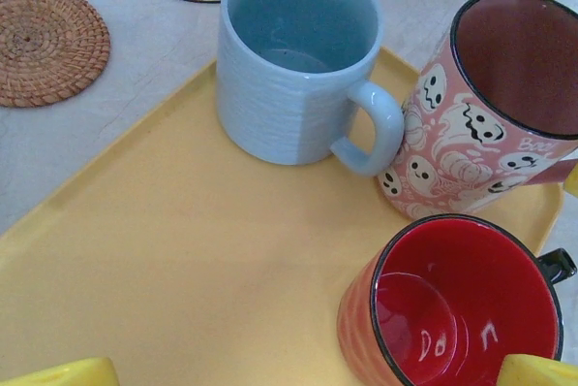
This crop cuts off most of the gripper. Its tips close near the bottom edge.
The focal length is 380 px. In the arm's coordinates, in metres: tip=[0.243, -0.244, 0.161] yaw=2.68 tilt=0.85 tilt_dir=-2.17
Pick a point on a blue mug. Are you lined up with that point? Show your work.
Blue mug: at (290, 86)
Spot straight below the gripper: (269, 384)
Error right in the image ≈ 0.001 m
Error up in the image ≈ 0.141 m
Image right, in the arm's axes = (cos(yaw), sin(yaw)) = (cos(2.68), sin(2.68)) = (-0.895, 0.445)
Image up, in the arm's axes = (-sin(yaw), cos(yaw)) = (-0.445, -0.895)
Move = error right · image right + error up · image up = 0.001 · (-0.895, 0.445) + 0.141 · (-0.445, -0.895) = (-0.064, -0.126) m
New position = tip + move = (0.243, -0.244) + (-0.064, -0.126) = (0.179, -0.370) m
Distance to move = √((-0.064)² + (-0.126)²) = 0.141 m
Lined up (within 0.02 m)? 0.141 ≥ 0.02, so no
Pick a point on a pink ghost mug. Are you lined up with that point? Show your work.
Pink ghost mug: at (455, 145)
Spot straight below the gripper: (269, 384)
Error right in the image ≈ 0.084 m
Error up in the image ≈ 0.110 m
Image right, in the arm's axes = (cos(yaw), sin(yaw)) = (cos(2.68), sin(2.68)) = (-0.895, 0.445)
Image up, in the arm's axes = (-sin(yaw), cos(yaw)) = (-0.445, -0.895)
Move = error right · image right + error up · image up = 0.084 · (-0.895, 0.445) + 0.110 · (-0.445, -0.895) = (-0.124, -0.061) m
New position = tip + move = (0.243, -0.244) + (-0.124, -0.061) = (0.119, -0.305) m
Distance to move = √((-0.124)² + (-0.061)²) = 0.138 m
Lined up (within 0.02 m)? 0.138 ≥ 0.02, so no
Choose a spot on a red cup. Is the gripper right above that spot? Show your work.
Red cup: at (455, 319)
Spot straight below the gripper: (269, 384)
Error right in the image ≈ 0.114 m
Error up in the image ≈ 0.036 m
Image right, in the arm's axes = (cos(yaw), sin(yaw)) = (cos(2.68), sin(2.68)) = (-0.895, 0.445)
Image up, in the arm's axes = (-sin(yaw), cos(yaw)) = (-0.445, -0.895)
Move = error right · image right + error up · image up = 0.114 · (-0.895, 0.445) + 0.036 · (-0.445, -0.895) = (-0.118, 0.019) m
New position = tip + move = (0.243, -0.244) + (-0.118, 0.019) = (0.125, -0.225) m
Distance to move = √((-0.118)² + 0.019²) = 0.120 m
Lined up (within 0.02 m)? 0.120 ≥ 0.02, so no
